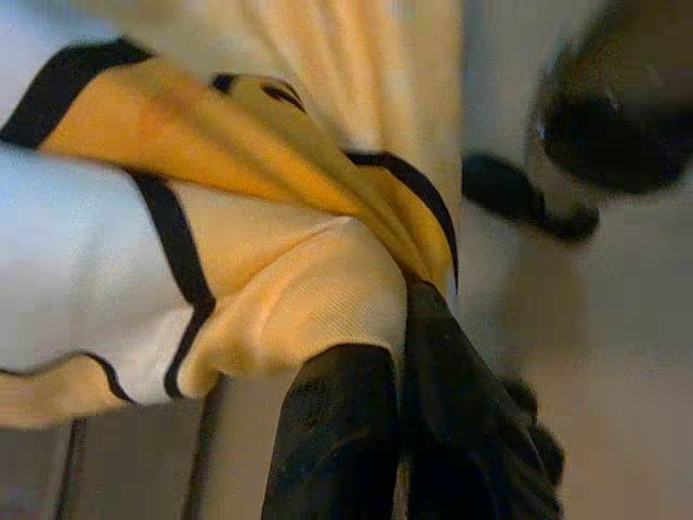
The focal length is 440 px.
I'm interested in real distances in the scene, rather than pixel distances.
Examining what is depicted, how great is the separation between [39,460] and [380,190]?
391 millimetres

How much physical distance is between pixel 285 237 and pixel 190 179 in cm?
2.4

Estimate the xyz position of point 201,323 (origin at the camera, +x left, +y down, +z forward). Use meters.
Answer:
(0.031, 0.013, 0.092)

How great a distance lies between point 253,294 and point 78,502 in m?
0.430

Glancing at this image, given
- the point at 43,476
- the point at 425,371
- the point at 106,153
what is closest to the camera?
the point at 425,371

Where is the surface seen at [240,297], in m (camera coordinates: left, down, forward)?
(0.022, 0.007, 0.086)

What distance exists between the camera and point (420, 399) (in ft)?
0.206

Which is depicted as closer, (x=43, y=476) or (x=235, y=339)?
(x=235, y=339)

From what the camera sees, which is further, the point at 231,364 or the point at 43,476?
the point at 43,476

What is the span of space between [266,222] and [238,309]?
0.059ft

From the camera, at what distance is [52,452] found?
355 millimetres

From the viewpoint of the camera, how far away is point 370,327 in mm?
69

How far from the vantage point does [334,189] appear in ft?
0.293

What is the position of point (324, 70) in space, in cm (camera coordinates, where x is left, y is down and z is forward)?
(0.7, -5.2, 12.0)

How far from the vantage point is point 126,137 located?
8.5cm

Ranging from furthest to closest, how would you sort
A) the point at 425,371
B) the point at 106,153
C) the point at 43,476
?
1. the point at 43,476
2. the point at 106,153
3. the point at 425,371

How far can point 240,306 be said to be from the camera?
85mm

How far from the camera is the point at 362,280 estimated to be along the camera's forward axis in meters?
0.073

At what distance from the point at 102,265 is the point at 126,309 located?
0.010m

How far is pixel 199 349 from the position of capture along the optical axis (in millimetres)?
94

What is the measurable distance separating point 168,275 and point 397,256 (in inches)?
1.87

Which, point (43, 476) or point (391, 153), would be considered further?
point (43, 476)

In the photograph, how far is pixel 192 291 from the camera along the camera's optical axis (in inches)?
3.52
